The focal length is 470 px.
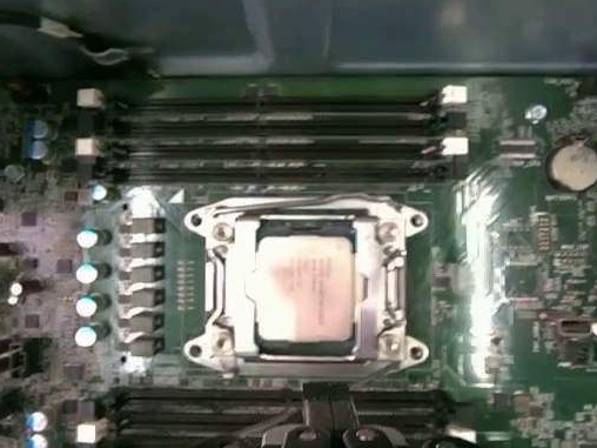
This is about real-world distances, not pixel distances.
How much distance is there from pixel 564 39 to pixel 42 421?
0.839ft

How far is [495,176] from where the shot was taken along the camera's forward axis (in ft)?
0.653

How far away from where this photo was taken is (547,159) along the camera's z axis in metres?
0.197

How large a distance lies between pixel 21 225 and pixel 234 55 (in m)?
0.119

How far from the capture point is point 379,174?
19.9 cm

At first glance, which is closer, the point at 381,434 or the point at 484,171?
the point at 381,434

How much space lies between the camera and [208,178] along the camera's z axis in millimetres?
201

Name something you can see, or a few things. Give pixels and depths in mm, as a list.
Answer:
- cpu (302, 286): 192 mm

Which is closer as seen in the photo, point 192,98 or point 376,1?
point 376,1

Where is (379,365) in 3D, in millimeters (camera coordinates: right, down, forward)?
(34, 59, 197)

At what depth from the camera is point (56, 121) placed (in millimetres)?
205

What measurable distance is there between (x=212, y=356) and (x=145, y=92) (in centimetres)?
11.8

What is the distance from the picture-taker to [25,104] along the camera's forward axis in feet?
0.674

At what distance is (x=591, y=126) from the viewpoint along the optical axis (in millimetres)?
199

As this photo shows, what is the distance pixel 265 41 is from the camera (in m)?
0.175

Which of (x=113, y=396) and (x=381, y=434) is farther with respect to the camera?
(x=113, y=396)

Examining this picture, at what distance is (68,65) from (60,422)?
0.501 ft

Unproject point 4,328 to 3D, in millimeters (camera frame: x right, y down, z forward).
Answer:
(-129, 46, 203)
